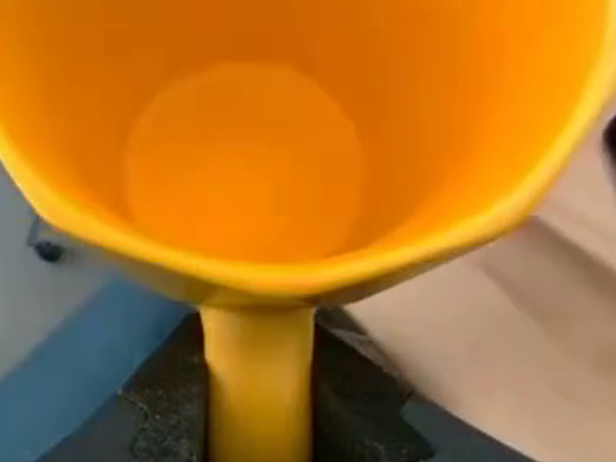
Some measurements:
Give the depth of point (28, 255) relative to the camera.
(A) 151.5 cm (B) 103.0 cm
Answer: A
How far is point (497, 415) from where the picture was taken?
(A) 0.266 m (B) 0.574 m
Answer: A
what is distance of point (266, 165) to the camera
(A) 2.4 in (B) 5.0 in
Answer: B
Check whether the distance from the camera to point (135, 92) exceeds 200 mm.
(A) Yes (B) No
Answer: B
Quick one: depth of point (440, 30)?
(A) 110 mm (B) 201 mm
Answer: A
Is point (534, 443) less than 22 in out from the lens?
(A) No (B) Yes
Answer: B
